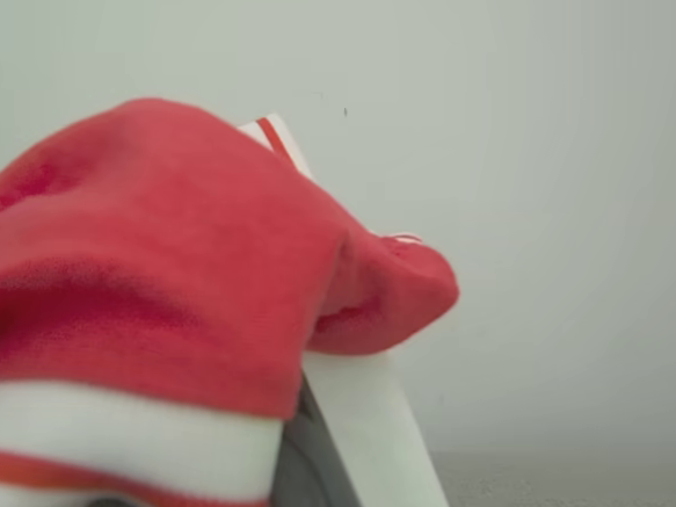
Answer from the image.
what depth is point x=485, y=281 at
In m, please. 0.688 metres
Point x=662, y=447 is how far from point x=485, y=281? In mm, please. 327 millimetres
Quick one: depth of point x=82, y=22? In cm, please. 58.7 centimetres
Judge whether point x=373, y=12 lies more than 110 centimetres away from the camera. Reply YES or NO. NO
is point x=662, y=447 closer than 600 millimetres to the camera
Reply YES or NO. NO
